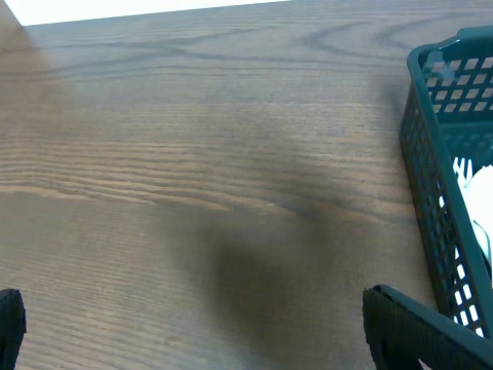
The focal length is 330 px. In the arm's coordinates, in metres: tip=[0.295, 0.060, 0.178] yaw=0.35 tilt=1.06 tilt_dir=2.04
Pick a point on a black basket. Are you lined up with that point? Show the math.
Black basket: at (468, 94)
Going straight down, the gripper lands at: (249, 369)
Offset right in the picture ≈ 0.211 m
Offset up in the picture ≈ 0.208 m
Picture right, in the arm's axes = (cos(yaw), sin(yaw)) = (cos(0.35), sin(0.35)) = (0.939, 0.343)
Picture up, in the arm's axes = (-sin(yaw), cos(yaw)) = (-0.343, 0.939)
Move = offset right × picture right + offset up × picture up = 0.211 × (0.939, 0.343) + 0.208 × (-0.343, 0.939) = (0.127, 0.268) m
New position = tip + move = (0.295, 0.060) + (0.127, 0.268) = (0.422, 0.328) m
Length of the move = √(0.127² + 0.268²) = 0.297 m
Lined up (within 0.02 m)? 0.297 ≥ 0.02, so no
